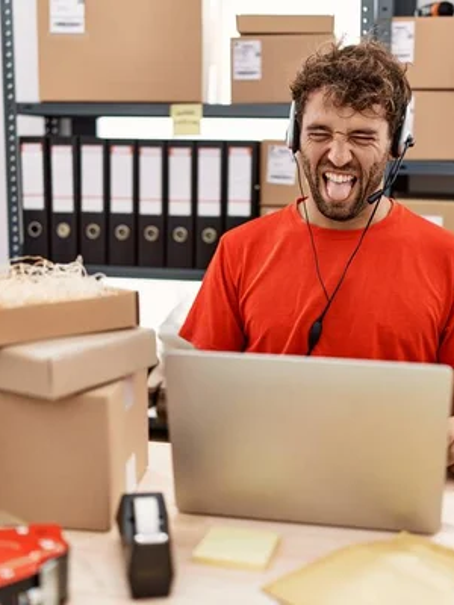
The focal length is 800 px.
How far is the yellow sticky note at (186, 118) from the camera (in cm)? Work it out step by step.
Edge pixels: (186, 103), (186, 136)
Actual size ~ 8.7 cm
Apparent size = 136 - 103 = 33 px
Distance from the camera = focal length * actual size / apparent size = 800 * 8.7 / 33 = 210.9 cm
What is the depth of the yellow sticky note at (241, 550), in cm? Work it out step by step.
Edge pixels: (197, 544), (275, 552)
Actual size ~ 9.0 cm
Apparent size = sqrt((275 - 197)**2 + (552 - 544)**2) = 78 px
Distance from the camera = focal length * actual size / apparent size = 800 * 9.0 / 78 = 92.3 cm
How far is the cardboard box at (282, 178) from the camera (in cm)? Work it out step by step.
Edge pixels: (279, 140), (278, 207)
Actual size ~ 17.5 cm
Apparent size = sqrt((279 - 278)**2 + (207 - 140)**2) = 67 px
Distance from the camera = focal length * actual size / apparent size = 800 * 17.5 / 67 = 209.0 cm
